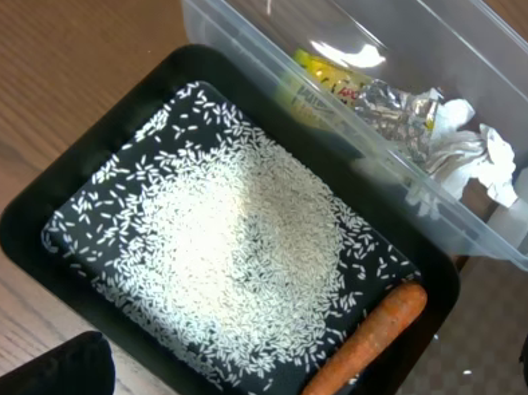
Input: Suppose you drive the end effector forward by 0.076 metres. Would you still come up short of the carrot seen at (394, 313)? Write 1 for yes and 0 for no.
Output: 1
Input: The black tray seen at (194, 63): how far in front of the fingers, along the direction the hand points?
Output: 0.260 metres
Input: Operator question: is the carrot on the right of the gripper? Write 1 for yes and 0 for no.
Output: 1
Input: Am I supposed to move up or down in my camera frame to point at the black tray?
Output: up
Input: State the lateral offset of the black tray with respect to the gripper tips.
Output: 0.089 metres left
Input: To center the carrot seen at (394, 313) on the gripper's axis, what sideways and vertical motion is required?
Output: 0.059 metres right, 0.145 metres down
